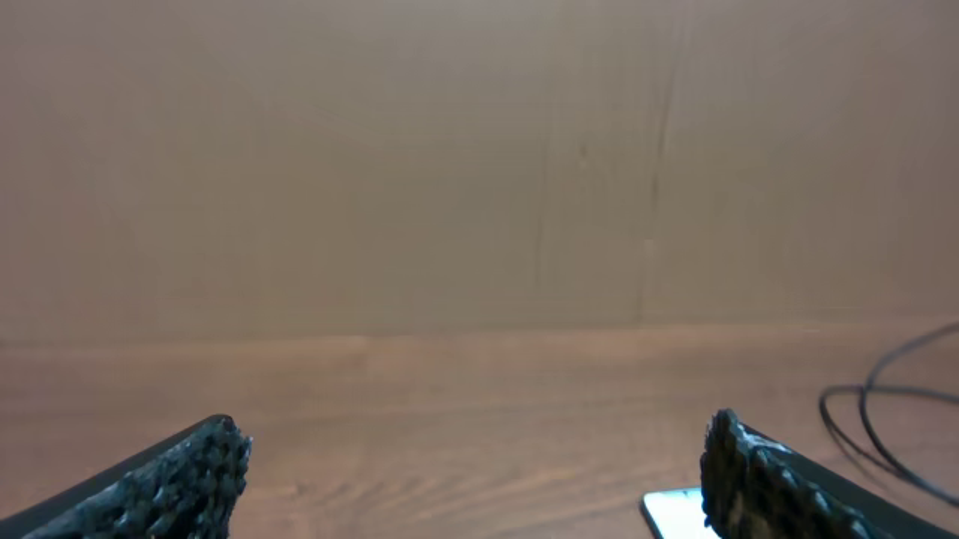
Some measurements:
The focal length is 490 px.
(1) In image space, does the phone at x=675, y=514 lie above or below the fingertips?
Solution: In the picture, the phone at x=675, y=514 is below the fingertips.
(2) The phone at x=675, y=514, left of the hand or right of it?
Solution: Looks like right.
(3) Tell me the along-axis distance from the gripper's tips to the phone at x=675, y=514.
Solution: The phone at x=675, y=514: 17.8 cm.
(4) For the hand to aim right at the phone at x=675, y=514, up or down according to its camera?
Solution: Should be down.
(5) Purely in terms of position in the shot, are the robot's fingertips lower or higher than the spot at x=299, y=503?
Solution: In the shot, the robot's fingertips appear higher than the spot at x=299, y=503.
